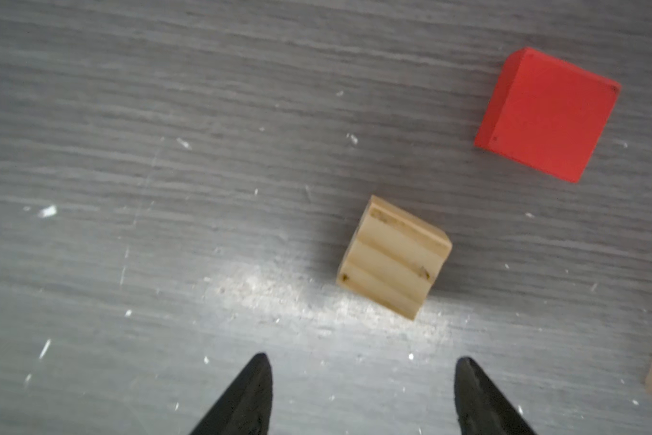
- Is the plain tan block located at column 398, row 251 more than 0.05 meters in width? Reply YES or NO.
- NO.
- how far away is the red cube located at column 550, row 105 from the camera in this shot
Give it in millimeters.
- 91 millimeters.
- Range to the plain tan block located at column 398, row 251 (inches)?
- 4 inches.
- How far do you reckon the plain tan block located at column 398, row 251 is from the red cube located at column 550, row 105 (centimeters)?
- 6 centimeters.
